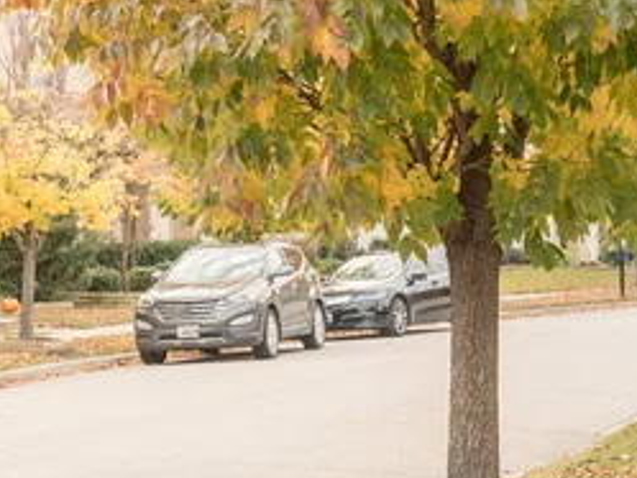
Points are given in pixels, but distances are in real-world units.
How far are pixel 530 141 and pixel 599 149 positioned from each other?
0.65 meters

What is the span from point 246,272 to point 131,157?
21.7ft

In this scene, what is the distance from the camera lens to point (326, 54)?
7.69m

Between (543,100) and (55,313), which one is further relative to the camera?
(55,313)

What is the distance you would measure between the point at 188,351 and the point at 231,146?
67.3 feet

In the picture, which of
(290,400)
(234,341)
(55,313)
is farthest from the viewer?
(55,313)

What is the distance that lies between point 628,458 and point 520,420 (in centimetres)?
419

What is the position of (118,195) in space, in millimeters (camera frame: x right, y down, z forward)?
(-3058, -664, 29664)

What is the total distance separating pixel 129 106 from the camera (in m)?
9.11

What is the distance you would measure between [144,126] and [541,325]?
25986 mm

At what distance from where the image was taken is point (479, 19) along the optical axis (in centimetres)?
865

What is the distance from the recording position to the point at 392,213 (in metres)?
8.98

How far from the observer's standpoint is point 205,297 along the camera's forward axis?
26.9 meters

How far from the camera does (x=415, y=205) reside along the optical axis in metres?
9.01

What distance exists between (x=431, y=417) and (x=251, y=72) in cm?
1094

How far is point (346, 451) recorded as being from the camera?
16252 mm

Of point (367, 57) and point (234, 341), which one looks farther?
point (234, 341)

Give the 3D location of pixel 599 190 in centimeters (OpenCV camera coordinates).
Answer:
(134, -23, 903)

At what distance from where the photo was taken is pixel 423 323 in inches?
1335

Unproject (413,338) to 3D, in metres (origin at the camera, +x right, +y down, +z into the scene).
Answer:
(1.58, 1.67, 31.77)

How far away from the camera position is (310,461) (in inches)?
614

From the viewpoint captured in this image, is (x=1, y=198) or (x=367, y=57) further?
(x=1, y=198)

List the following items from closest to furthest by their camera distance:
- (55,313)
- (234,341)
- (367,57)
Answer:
1. (367,57)
2. (234,341)
3. (55,313)
